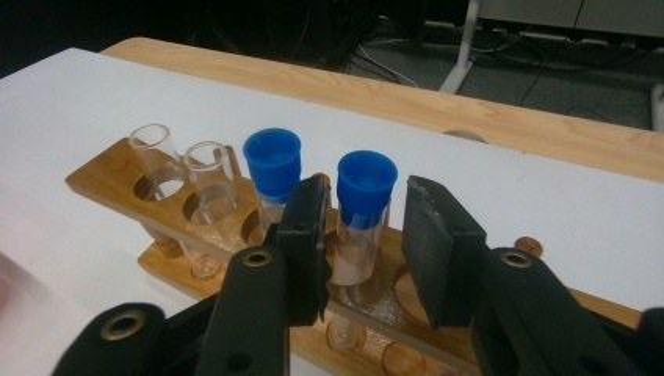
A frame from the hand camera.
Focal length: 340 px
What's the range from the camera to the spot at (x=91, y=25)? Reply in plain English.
About 111.4 centimetres from the camera.
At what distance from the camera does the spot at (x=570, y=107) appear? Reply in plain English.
135.8 centimetres.
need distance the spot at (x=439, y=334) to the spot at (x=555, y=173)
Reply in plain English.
roughly 21.4 centimetres
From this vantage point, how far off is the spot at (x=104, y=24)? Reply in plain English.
115.3 centimetres.
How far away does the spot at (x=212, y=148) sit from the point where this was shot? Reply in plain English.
12.3 centimetres from the camera.
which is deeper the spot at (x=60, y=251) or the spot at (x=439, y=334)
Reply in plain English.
That's the spot at (x=60, y=251).
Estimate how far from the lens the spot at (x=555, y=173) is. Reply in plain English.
Maybe 25.3 centimetres.
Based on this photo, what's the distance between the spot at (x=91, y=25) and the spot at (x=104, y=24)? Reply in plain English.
roughly 4.8 centimetres
